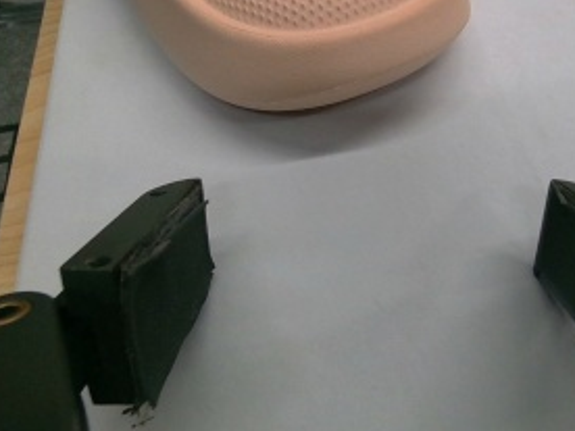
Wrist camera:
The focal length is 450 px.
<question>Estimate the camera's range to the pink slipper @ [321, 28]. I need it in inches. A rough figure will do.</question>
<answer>Around 4 inches.</answer>
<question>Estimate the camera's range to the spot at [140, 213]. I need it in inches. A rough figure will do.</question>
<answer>Around 3 inches.</answer>
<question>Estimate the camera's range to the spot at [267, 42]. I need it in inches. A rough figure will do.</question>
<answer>Around 4 inches.</answer>
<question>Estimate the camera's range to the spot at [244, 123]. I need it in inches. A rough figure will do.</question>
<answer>Around 5 inches.</answer>
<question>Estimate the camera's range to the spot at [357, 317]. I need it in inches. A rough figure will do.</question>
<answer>Around 4 inches.</answer>
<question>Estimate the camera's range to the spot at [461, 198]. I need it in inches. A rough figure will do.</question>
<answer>Around 4 inches.</answer>
